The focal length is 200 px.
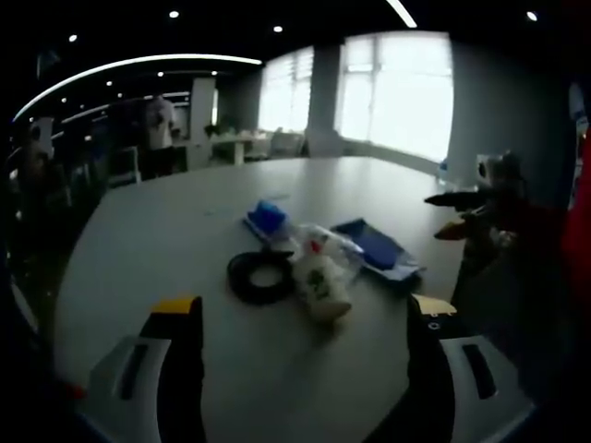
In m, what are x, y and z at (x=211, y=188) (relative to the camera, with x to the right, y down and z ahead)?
(-0.353, -0.110, 0.696)

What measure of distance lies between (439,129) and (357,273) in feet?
7.593

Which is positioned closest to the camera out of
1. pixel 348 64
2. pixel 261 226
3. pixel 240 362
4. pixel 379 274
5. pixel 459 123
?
pixel 240 362

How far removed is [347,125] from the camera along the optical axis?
106.48 inches

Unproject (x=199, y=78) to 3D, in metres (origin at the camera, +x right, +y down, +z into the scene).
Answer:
(-2.879, -3.853, 3.888)

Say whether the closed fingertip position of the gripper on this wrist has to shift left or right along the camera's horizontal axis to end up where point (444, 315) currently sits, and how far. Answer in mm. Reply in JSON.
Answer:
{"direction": "right", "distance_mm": 77}

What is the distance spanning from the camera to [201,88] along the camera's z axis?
4.080 meters

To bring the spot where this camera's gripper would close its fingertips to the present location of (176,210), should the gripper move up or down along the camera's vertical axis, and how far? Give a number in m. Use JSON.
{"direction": "up", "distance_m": 0.069}

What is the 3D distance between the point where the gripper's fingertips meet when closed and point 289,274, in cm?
19.0

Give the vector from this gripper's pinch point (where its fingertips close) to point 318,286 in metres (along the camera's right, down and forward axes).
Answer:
(0.021, 0.036, 0.110)

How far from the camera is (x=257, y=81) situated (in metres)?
4.009

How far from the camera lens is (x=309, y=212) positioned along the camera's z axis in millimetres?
563

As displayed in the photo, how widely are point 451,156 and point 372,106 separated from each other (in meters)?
1.263

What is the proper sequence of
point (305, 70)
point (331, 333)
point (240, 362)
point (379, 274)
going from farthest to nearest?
point (305, 70)
point (379, 274)
point (331, 333)
point (240, 362)

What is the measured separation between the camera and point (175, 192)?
2.097ft

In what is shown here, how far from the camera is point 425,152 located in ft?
6.372

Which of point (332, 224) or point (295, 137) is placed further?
point (295, 137)

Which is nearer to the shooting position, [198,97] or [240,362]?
[240,362]

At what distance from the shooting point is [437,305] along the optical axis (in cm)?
8.6

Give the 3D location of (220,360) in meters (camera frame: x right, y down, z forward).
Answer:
(-0.096, 0.166, 0.167)

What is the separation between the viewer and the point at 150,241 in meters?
0.349

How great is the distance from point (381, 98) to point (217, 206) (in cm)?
259.9

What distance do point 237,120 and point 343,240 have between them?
5866 millimetres

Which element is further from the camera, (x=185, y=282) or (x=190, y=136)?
(x=190, y=136)

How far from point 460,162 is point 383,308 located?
2.248 meters

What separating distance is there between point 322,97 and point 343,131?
2.474 ft

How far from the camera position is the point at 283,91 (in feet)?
11.544
